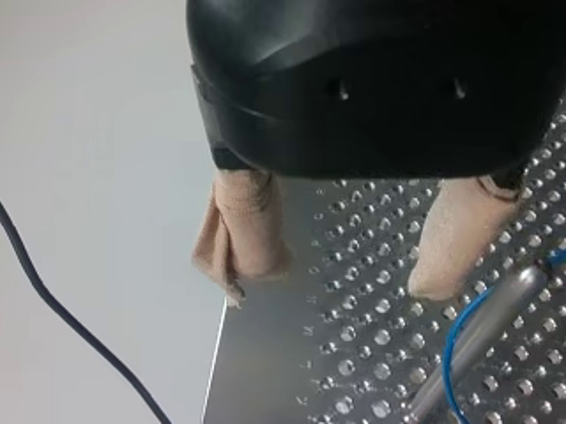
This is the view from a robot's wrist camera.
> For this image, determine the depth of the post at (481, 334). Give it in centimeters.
18.7
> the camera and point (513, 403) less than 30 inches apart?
yep
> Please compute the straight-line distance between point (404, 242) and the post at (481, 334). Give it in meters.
0.159
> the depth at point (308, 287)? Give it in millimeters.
324
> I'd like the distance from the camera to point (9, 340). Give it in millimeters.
314
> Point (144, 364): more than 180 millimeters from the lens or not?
yep
